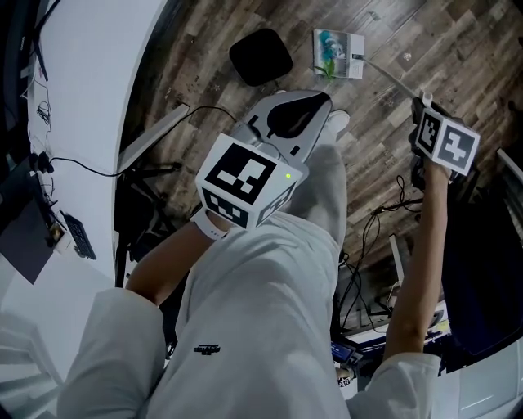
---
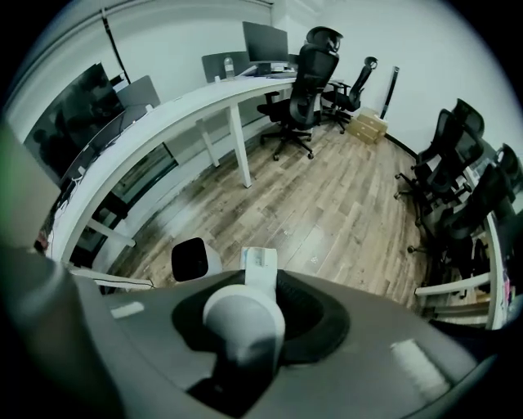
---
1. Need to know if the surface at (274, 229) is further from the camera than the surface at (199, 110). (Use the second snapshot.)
yes
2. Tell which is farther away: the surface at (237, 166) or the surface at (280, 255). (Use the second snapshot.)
the surface at (237, 166)
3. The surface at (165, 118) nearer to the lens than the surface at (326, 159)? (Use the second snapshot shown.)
yes
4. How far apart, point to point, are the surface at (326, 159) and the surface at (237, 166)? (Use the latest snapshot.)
38.6 inches
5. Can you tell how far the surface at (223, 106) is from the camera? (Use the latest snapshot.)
18.7 inches
